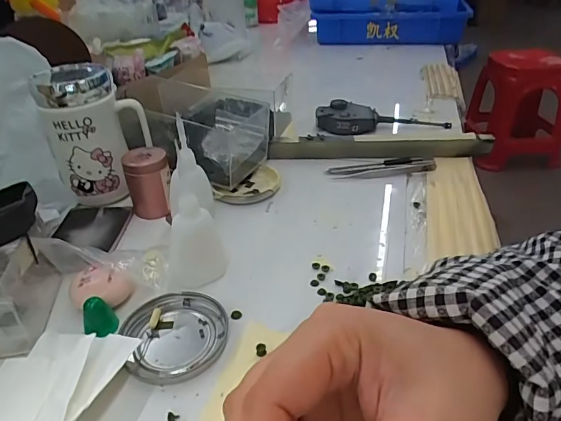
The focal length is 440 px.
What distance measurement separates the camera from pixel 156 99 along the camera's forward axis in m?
0.63

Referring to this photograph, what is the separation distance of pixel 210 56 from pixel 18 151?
0.63 m

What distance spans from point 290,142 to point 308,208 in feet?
0.41

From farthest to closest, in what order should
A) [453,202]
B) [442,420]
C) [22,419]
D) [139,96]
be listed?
[139,96] > [453,202] > [22,419] > [442,420]

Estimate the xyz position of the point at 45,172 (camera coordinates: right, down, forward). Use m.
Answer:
(-0.252, -0.040, 0.467)

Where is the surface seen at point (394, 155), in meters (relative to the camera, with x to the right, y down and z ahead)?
(0.143, -0.069, 0.544)

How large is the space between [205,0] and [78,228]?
2.698 feet

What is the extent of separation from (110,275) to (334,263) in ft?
0.62

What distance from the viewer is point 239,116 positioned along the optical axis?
0.53m

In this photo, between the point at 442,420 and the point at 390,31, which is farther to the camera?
the point at 390,31

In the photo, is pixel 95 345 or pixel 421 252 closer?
pixel 95 345

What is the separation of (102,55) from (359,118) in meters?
0.36

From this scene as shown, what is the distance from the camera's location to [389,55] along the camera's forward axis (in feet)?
3.57

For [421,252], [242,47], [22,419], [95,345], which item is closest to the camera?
[22,419]

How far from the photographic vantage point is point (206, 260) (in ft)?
1.21

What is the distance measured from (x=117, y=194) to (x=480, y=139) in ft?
1.42

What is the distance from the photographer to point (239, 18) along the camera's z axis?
1086 millimetres

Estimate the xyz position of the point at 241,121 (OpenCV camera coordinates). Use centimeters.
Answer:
(-4.7, -10.9, 53.0)

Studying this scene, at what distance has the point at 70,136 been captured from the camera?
435mm

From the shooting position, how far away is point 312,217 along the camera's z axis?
44.9 centimetres

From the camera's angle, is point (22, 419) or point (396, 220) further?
point (396, 220)

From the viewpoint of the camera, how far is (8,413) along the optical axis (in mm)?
276

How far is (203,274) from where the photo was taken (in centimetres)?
37.2
